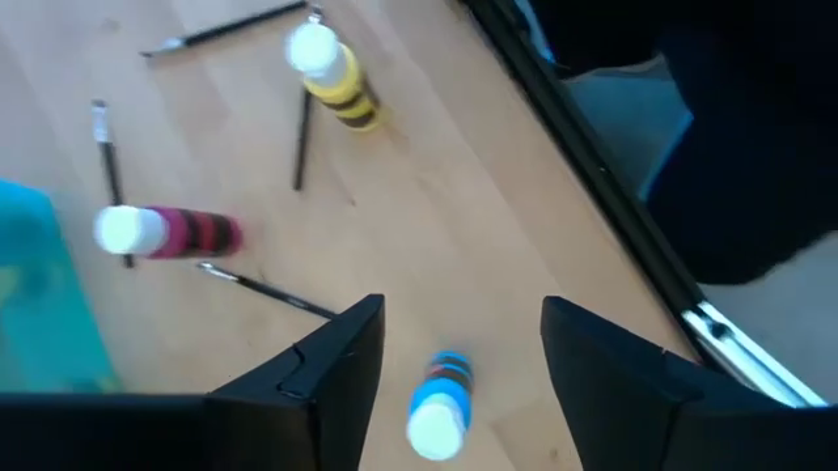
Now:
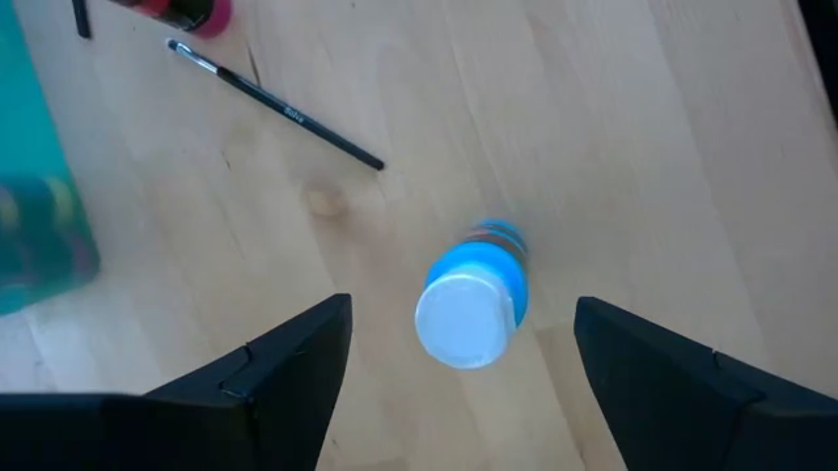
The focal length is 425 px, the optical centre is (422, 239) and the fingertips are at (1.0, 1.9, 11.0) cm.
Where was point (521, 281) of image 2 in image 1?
[466, 401]
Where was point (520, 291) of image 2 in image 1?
[466, 406]
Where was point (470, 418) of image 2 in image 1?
out of view
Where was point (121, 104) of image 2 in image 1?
[159, 312]
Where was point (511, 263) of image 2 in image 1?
[459, 390]
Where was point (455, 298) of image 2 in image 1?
[429, 419]
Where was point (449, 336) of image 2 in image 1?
[429, 442]
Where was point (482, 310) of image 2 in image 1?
[444, 425]
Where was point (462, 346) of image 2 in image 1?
[436, 446]
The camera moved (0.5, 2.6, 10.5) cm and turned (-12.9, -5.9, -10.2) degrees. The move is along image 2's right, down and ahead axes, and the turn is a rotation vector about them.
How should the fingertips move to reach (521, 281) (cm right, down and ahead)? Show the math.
Same point in image 1: (466, 401)
Lens distortion: small
Corrected for the turn = (466, 401) rotated by (12.9, 5.9, 10.2) degrees = (487, 309)
Disparity in x = 487 − 521 = -34 px
Pixels from centre = 487 − 422 = 65 px
Depth = (focal length × move right − pixels from centre × move ahead) / disparity = (425 × 0.5 − 65 × 10.5) / (-34) = (212.5 − 682.5) / (-34) = -470 / (-34) = 13.8 cm
Right of the camera = (x − centre x) × depth / focal length = (521 − 422) × 13.8 / 425 = 3.2 cm
Down from the camera = (y − centre y) × depth / focal length = (281 − 239) × 13.8 / 425 = 1.4 cm
From the fingertips = (right, down, depth) − fingertips = (3.2, 1.4, 13.8) − (1.0, 1.9, 11.0) = (2.2, -0.5, 2.8) cm
Between the fingers? no
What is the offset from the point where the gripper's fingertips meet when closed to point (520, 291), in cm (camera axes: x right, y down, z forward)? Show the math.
Same point in image 1: (466, 406)
Lens distortion: small
Corrected for the turn = (466, 406) rotated by (12.9, 5.9, 10.2) degrees = (486, 313)
Disparity in x = 486 − 520 = -34 px
Pixels from centre = 486 − 422 = 64 px
Depth = (focal length × move right − pixels from centre × move ahead) / disparity = (425 × 0.5 − 64 × 10.5) / (-34) = (212.5 − 672) / (-34) = -459.5 / (-34) = 13.5 cm
Right of the camera = (x − centre x) × depth / focal length = (520 − 422) × 13.5 / 425 = 3.1 cm
Down from the camera = (y − centre y) × depth / focal length = (291 − 239) × 13.5 / 425 = 1.7 cm
From the fingertips = (right, down, depth) − fingertips = (3.1, 1.7, 13.5) − (1.0, 1.9, 11.0) = (2.1, -0.2, 2.5) cm
Between the fingers? no
